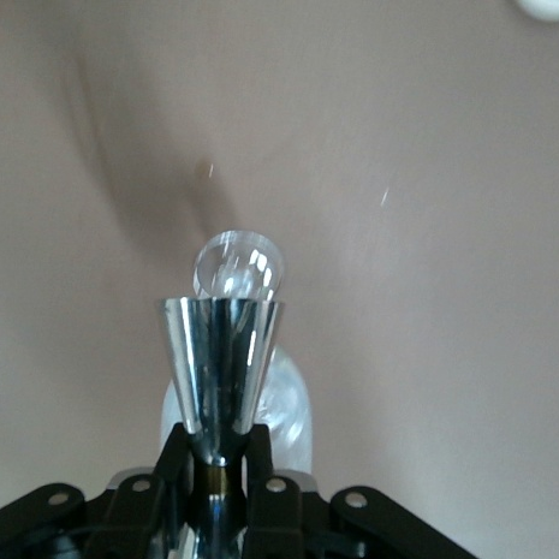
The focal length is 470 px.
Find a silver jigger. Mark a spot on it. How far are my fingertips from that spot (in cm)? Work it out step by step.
Where the fingertips would meet: at (219, 469), depth: about 16.4 cm
Silver jigger: at (219, 337), depth: about 13.2 cm
Ahead = object depth - fingertip depth = 13.2 - 16.4 = -3.2 cm
Right of the fingertips: about 0.2 cm
Down from the fingertips: about -5.0 cm
Total distance = sqrt(ahead^2 + right^2 + down^2) = sqrt((-3.2)^2 + 0.2^2 + (-5.0)^2) = 5.9 cm
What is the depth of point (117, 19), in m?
0.265
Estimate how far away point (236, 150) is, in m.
0.307
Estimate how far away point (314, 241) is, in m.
0.345
